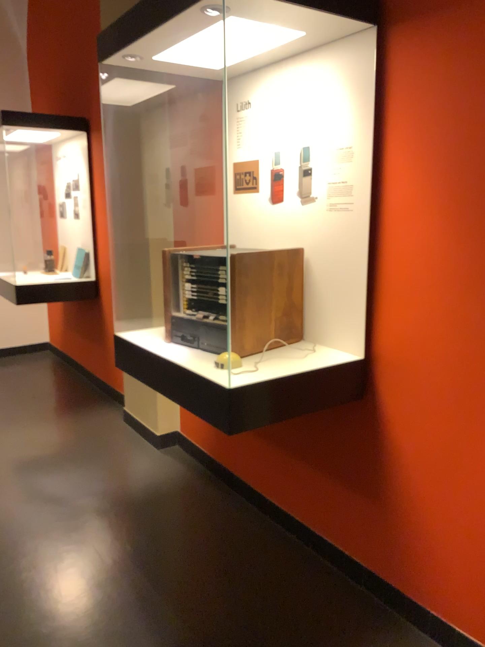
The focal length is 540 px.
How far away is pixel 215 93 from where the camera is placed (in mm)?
2564

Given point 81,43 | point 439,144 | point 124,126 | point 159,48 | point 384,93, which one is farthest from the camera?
point 81,43

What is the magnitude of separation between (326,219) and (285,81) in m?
0.58

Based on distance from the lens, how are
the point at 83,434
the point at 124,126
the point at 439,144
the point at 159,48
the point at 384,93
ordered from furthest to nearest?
1. the point at 83,434
2. the point at 124,126
3. the point at 159,48
4. the point at 384,93
5. the point at 439,144

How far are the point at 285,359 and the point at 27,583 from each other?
134 cm

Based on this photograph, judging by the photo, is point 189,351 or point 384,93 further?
point 189,351

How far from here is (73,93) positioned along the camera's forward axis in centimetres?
403

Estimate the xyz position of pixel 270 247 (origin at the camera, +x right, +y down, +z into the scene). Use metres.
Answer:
(0.12, -0.29, 2.29)

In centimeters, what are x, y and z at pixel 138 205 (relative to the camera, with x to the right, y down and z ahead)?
(-58, -64, 309)

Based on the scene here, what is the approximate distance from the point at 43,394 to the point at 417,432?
3.27m

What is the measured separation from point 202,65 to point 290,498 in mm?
1863

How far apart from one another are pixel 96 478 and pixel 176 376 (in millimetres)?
1349

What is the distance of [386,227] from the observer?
1.81 m

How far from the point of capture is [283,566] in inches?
86.4

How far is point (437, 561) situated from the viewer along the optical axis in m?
1.78

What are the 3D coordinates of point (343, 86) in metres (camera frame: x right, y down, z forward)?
(0.35, -0.79, 1.86)

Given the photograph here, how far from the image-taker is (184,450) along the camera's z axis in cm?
324

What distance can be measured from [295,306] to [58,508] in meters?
1.56

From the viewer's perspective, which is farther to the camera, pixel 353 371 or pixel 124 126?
pixel 124 126

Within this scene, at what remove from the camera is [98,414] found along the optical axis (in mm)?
3848

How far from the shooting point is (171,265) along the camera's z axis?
2.12 meters

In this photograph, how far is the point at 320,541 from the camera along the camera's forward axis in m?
2.28
